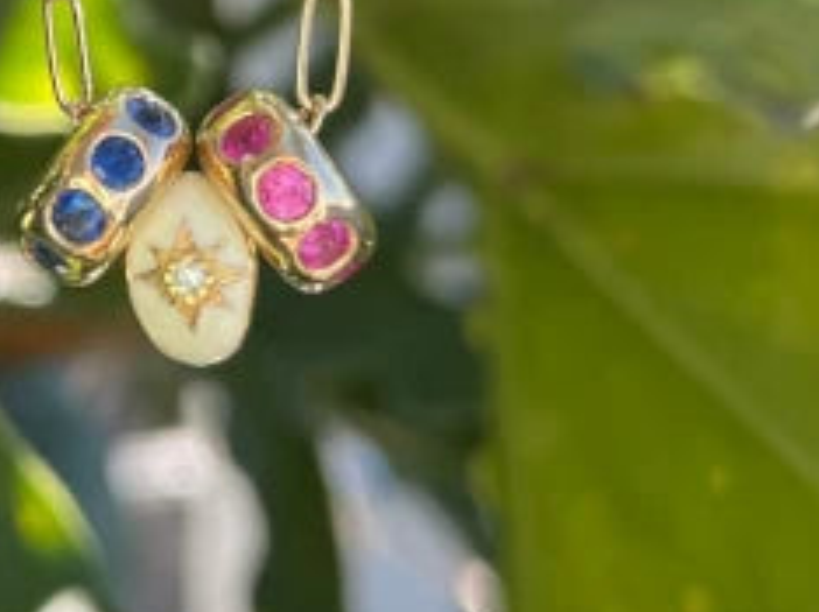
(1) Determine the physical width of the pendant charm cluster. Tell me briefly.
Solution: Roughly 1.5cm.
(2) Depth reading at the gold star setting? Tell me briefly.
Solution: Its depth is about 13.6cm.
